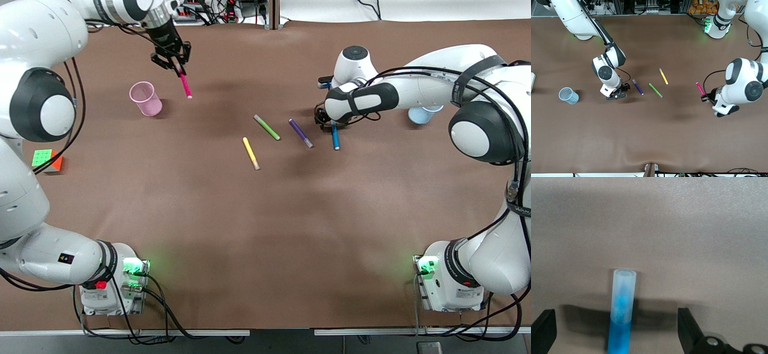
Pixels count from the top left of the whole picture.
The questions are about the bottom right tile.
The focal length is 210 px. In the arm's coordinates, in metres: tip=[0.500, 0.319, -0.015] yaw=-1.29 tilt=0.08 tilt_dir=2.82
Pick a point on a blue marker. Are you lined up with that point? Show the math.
Blue marker: pixel (621, 322)
Going straight down, the gripper lands at: (617, 312)
Error right in the picture ≈ 0.005 m
Error up in the picture ≈ 0.008 m, ignoring height (the point only appears below the landing spot because of the viewpoint)
Picture right, in the arm's axes = (cos(yaw), sin(yaw)) = (cos(-1.29), sin(-1.29)) = (0.277, -0.961)
Picture up, in the arm's axes = (-sin(yaw), cos(yaw)) = (0.961, 0.277)
Move = error right × picture right + error up × picture up = 0.005 × (0.277, -0.961) + 0.008 × (0.961, 0.277) = (0.009, -0.003) m
Target = tip + move = (0.500, 0.319) + (0.009, -0.003) = (0.509, 0.316) m
Distance to move = √(0.009² + (-0.003)²) = 0.009 m
Lined up (within 0.02 m)? 0.009 < 0.02, so yes
